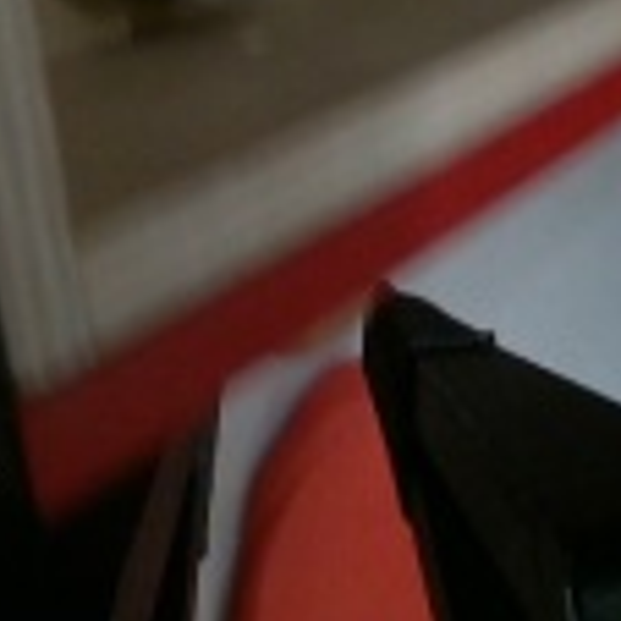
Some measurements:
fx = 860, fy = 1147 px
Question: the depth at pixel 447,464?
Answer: Roughly 11.0 cm.

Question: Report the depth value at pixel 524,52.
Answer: Roughly 8.9 cm from the viewpoint.

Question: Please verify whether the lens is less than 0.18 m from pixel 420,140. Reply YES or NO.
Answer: YES.

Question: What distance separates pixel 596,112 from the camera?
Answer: 9.7 cm.

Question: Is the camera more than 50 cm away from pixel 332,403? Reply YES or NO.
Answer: NO.

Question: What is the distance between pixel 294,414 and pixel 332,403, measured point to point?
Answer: About 0.9 cm.

